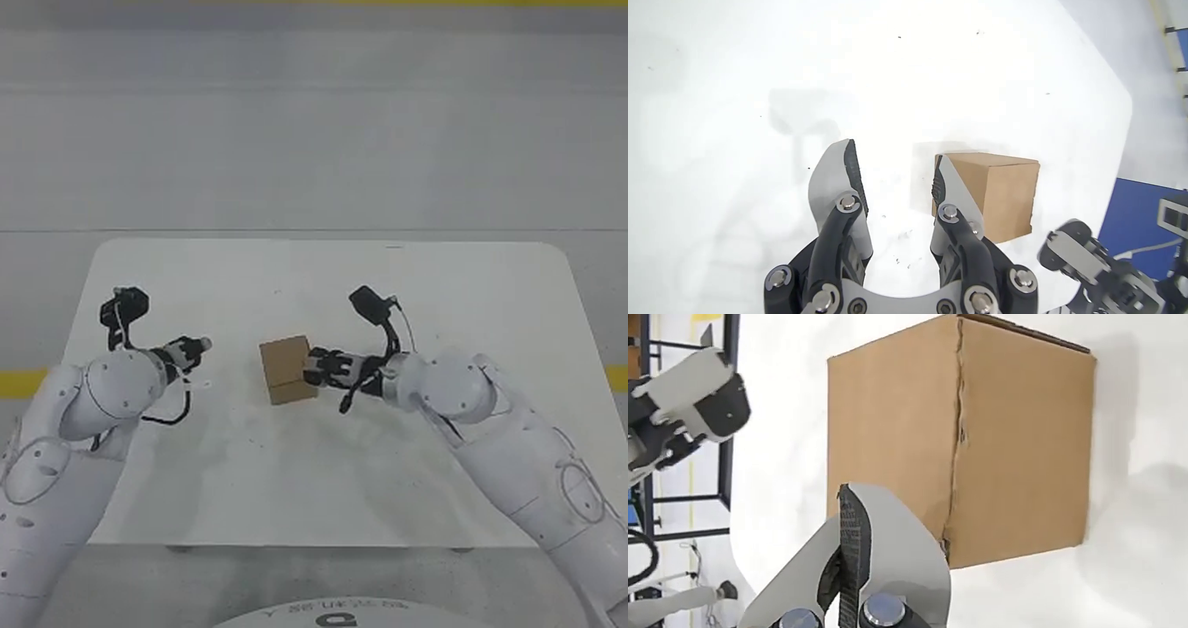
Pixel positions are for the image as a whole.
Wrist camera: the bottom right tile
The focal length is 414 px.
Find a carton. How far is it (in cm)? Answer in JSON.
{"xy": [970, 441], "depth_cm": 13.4}
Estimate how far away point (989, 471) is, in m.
0.141
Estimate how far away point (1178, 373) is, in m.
0.143
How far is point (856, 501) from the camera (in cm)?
10.6
